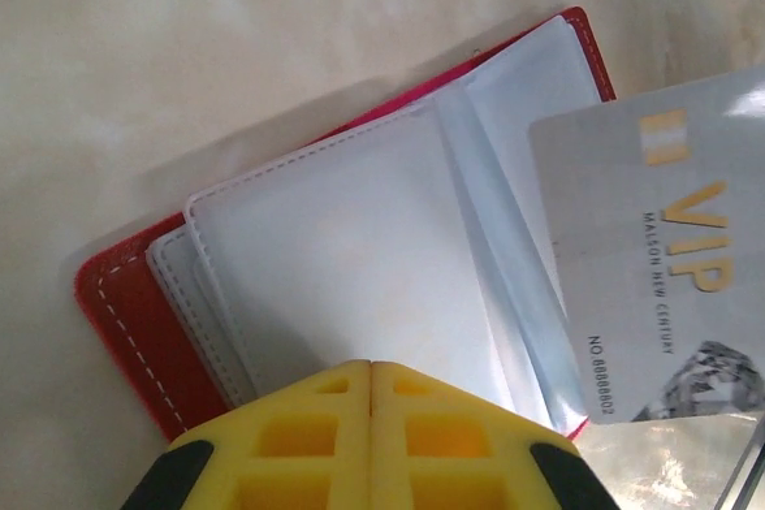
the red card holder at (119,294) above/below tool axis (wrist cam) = Up 23 mm
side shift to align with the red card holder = Left 40 mm
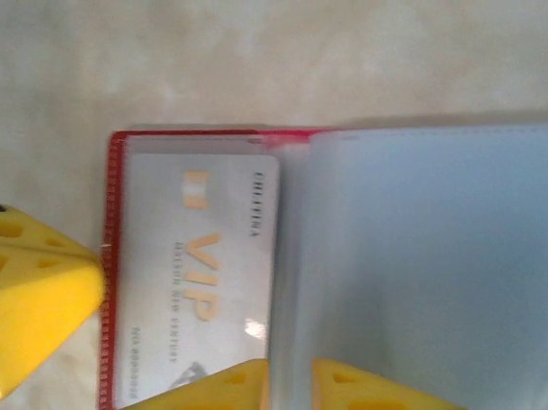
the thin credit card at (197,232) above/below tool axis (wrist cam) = Up 24 mm
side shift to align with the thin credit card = Left 27 mm
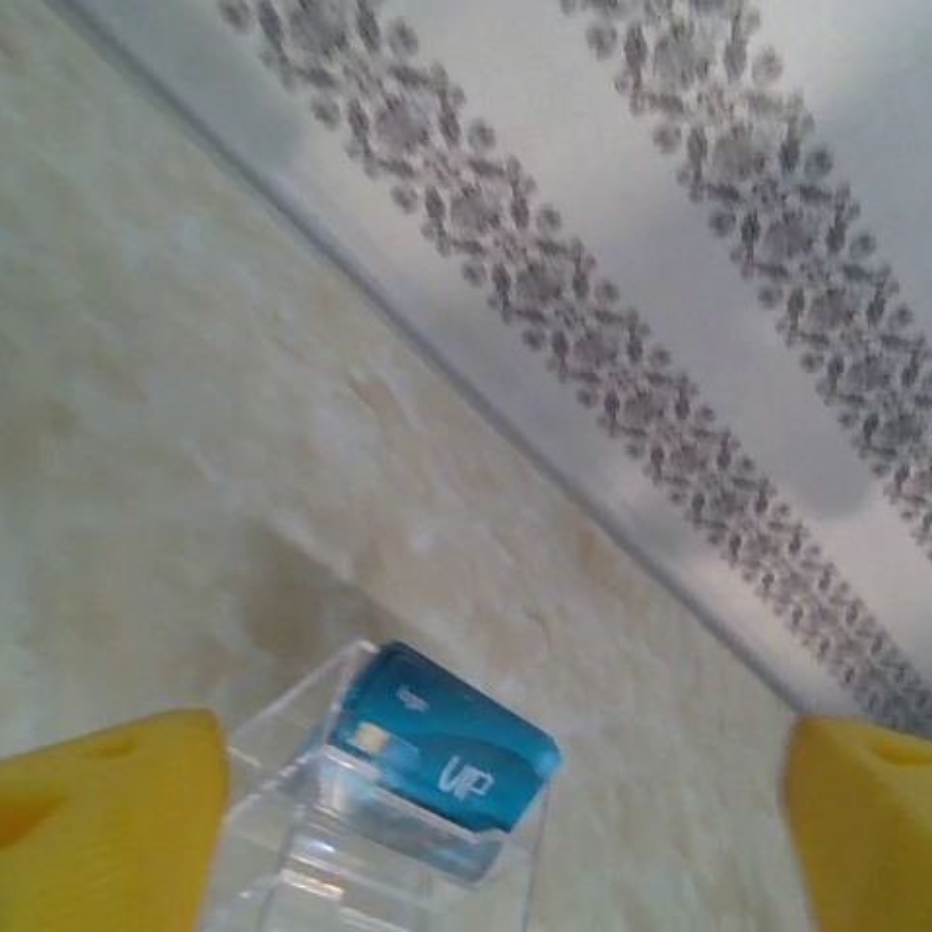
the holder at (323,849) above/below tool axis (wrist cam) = Down 166 mm
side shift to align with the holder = Left 63 mm
